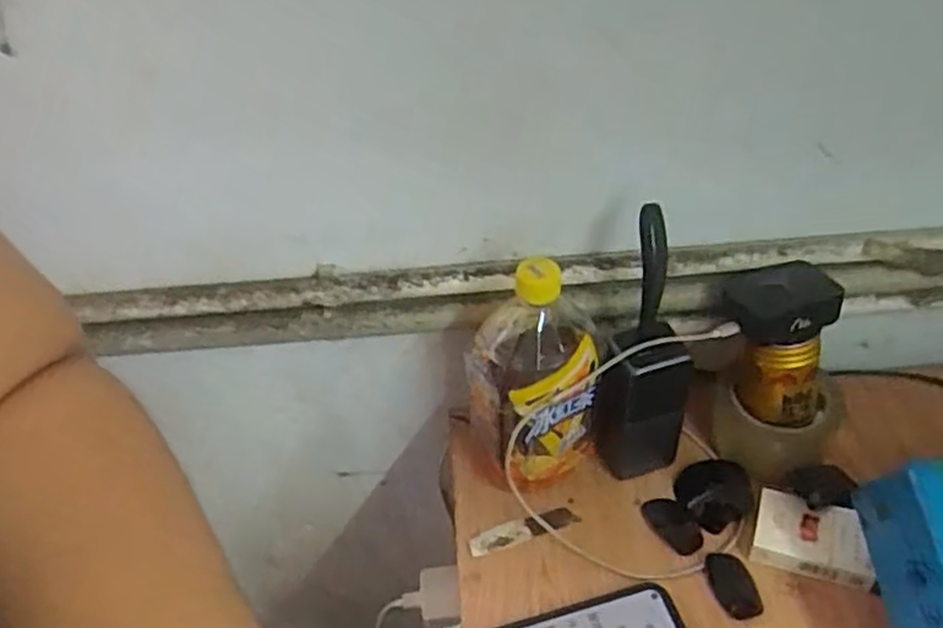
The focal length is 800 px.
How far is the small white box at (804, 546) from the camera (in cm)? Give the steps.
Edges: (752, 537), (874, 569)
Physical size: about 9.5 cm
Size in the image = sqrt((874 - 752)^2 + (569 - 537)^2) = 126 px
Depth = focal length * physical size / size in the image = 800 * 9.5 / 126 = 60.3 cm
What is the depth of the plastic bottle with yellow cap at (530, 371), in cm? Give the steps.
Edges: (551, 259), (519, 482)
Physical size: about 16.9 cm
Size in the image = sqrt((551 - 519)^2 + (482 - 259)^2) = 225 px
Depth = focal length * physical size / size in the image = 800 * 16.9 / 225 = 60.1 cm
